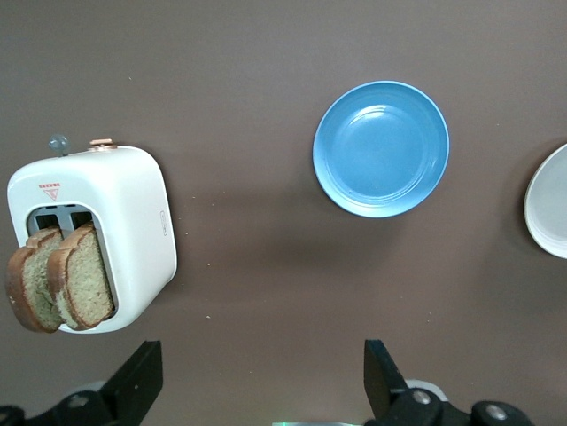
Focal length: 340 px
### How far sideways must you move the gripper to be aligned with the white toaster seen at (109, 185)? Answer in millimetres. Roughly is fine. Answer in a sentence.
Taken left-right from the claw, the white toaster seen at (109, 185) is located 195 millimeters to the left.

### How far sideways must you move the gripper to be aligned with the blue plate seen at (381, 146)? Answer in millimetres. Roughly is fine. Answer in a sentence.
Taken left-right from the claw, the blue plate seen at (381, 146) is located 153 millimeters to the right.

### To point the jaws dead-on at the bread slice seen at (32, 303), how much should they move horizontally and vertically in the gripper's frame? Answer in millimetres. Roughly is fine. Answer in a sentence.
It's 257 millimeters to the left and 46 millimeters down in the gripper's frame.

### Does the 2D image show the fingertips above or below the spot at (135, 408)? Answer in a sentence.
In the 2D image, the fingertips are above the spot at (135, 408).

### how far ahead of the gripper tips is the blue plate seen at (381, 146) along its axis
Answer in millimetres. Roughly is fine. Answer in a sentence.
The fingertips would draw even with the blue plate seen at (381, 146) after a forward move of 369 millimeters.

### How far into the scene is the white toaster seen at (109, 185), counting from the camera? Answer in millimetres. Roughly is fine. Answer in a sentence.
The range from the camera to the white toaster seen at (109, 185) is 394 millimeters.

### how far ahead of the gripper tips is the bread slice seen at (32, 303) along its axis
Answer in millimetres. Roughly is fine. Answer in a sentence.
The forward distance from the fingertips along the approach axis to the bread slice seen at (32, 303) is 190 millimeters.

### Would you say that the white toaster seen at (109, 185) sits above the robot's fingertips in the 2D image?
Yes.

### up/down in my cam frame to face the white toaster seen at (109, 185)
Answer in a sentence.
To face the white toaster seen at (109, 185) head-on, the arm should shift in its camera frame up.

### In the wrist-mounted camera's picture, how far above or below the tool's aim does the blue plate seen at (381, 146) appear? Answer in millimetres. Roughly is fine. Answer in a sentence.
The end-effector-frame vertical offset from the gripper line to the blue plate seen at (381, 146) comes out to 136 millimeters up.

